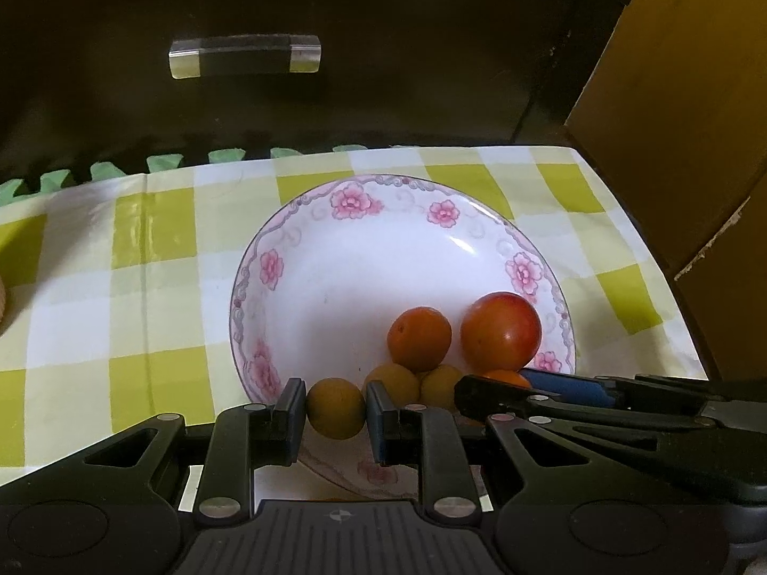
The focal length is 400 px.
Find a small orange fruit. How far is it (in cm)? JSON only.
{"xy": [419, 339], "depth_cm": 18.2}
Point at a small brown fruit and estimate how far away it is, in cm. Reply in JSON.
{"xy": [336, 408], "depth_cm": 14.0}
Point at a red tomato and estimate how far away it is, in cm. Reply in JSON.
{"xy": [501, 331], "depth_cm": 17.7}
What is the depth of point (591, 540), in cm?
4.5
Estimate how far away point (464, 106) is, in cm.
27.3
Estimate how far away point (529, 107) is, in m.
0.278
